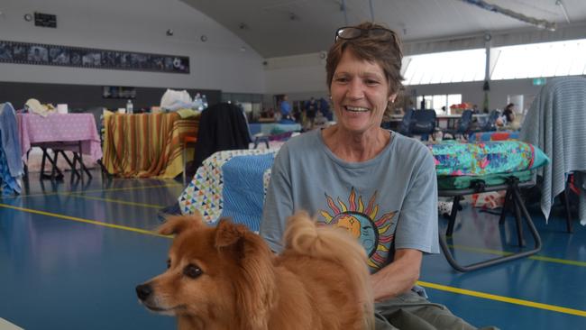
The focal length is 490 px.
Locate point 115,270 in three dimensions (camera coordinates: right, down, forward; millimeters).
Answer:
(-1121, 665, 3105)

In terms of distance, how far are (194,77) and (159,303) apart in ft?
75.7

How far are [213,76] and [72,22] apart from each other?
7034 mm

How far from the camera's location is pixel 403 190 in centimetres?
150

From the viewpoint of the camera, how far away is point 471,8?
58.6 feet

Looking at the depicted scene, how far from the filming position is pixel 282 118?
16.0m

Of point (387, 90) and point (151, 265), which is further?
point (151, 265)

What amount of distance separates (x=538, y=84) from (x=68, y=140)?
57.4 feet

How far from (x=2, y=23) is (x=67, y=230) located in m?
16.0

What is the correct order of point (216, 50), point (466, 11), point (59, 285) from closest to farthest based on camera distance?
point (59, 285), point (466, 11), point (216, 50)

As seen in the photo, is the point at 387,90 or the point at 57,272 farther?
the point at 57,272

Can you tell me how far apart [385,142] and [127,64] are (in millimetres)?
20766

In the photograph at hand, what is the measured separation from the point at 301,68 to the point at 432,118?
14163mm

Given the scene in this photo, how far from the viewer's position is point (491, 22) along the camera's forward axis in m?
18.9

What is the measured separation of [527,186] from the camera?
11.4ft

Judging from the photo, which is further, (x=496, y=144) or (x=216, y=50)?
(x=216, y=50)

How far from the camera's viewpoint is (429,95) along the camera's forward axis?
22203mm

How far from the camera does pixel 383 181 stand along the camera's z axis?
4.98 feet

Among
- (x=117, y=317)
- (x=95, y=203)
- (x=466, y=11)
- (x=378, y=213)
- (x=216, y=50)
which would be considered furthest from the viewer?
(x=216, y=50)

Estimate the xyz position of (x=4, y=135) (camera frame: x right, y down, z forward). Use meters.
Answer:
(-3.79, -0.39, 6.45)

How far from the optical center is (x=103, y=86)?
1984 centimetres

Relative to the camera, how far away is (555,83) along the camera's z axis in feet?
12.2

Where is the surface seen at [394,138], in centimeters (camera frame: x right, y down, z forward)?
(33, -9, 160)
